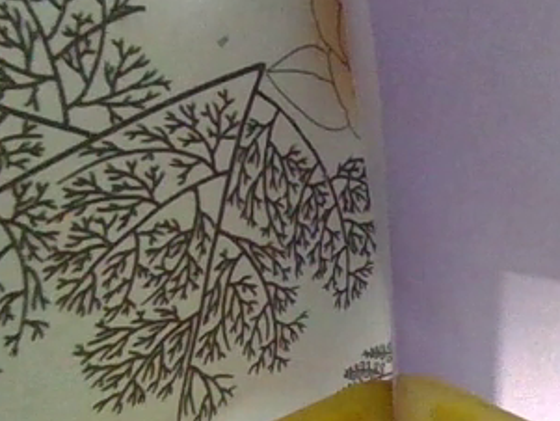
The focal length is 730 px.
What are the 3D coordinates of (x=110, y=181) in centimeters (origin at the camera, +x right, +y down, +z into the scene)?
(-1.9, -0.4, 8.8)

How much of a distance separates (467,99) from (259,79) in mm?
32

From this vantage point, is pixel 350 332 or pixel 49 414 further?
pixel 350 332

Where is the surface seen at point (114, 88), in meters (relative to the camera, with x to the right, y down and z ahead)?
(-0.019, -0.014, 0.086)

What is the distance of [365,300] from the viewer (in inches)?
4.55

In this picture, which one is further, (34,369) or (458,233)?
(458,233)

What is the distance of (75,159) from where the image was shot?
0.280ft

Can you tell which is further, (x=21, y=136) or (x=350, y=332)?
(x=350, y=332)

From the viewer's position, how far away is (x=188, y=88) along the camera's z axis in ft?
0.298

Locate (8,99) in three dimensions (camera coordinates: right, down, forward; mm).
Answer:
(-28, -12, 80)

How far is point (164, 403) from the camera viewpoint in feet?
0.324

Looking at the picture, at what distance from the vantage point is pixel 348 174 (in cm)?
10.8

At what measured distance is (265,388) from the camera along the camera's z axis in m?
0.108

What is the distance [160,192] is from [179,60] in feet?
0.054

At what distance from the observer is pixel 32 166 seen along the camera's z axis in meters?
0.083

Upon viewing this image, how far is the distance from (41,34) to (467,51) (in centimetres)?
5.7

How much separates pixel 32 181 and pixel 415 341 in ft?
0.203

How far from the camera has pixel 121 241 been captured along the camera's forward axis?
0.091 metres

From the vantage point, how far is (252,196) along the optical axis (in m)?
0.100
